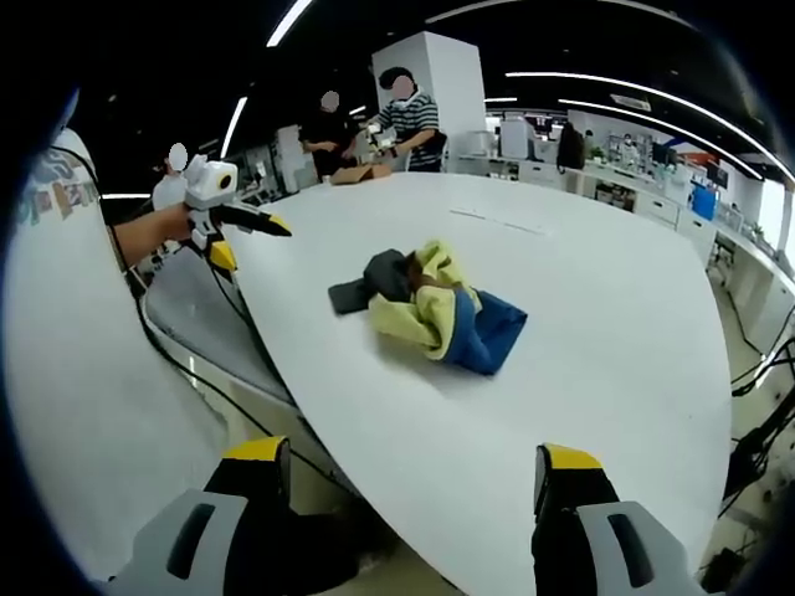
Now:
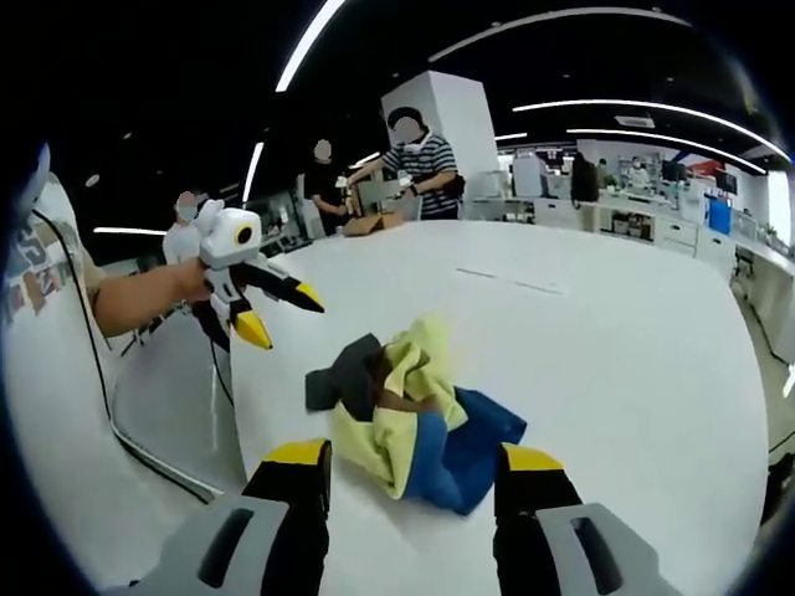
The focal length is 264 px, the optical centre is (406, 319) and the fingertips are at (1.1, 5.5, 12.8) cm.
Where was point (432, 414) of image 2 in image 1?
[463, 293]
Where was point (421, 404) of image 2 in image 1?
[453, 286]
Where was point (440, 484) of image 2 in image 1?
[476, 348]
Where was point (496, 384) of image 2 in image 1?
[500, 288]
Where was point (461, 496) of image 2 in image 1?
[490, 358]
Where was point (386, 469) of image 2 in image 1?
[430, 335]
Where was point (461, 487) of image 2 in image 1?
[489, 352]
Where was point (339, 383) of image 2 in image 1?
[374, 280]
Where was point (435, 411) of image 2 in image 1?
[464, 292]
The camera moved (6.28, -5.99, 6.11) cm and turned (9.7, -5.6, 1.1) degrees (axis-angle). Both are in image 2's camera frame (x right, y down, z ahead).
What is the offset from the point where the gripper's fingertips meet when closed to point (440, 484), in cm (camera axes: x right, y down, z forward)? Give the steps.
Same point in image 1: (476, 348)
Lens distortion: too large to triangulate
Depth ≈ 16.9 cm
Right of the camera ≈ 2.6 cm
Down from the camera ≈ 12.4 cm
From the fingertips = (right, down, depth) - fingertips = (2.6, 12.4, 16.9) - (1.1, 5.5, 12.8) = (1.5, 6.9, 4.1) cm
Would the fingertips close on that exact spot? no
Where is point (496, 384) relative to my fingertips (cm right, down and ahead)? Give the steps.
Same point in image 1: (500, 288)
Lens distortion: too large to triangulate
Depth ≈ 28.9 cm
Right of the camera ≈ 10.5 cm
Down from the camera ≈ 7.6 cm
From the fingertips = (right, down, depth) - fingertips = (10.5, 7.6, 28.9) - (1.1, 5.5, 12.8) = (9.4, 2.1, 16.1) cm
Would the fingertips close on that exact spot? no
